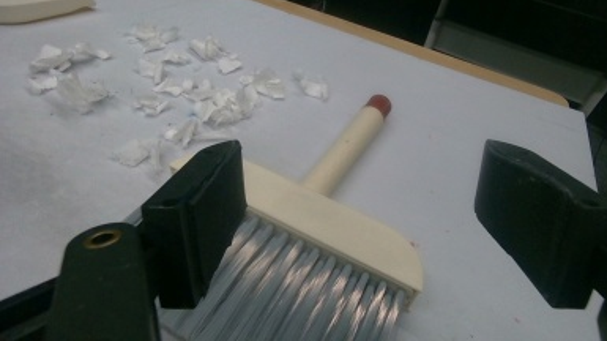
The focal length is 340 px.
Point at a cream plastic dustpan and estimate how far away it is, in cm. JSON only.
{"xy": [44, 5], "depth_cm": 35.8}
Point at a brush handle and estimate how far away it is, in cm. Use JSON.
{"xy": [330, 169], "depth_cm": 24.4}
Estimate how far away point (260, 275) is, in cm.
17.7
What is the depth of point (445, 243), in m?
0.222
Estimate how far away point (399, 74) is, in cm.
40.0
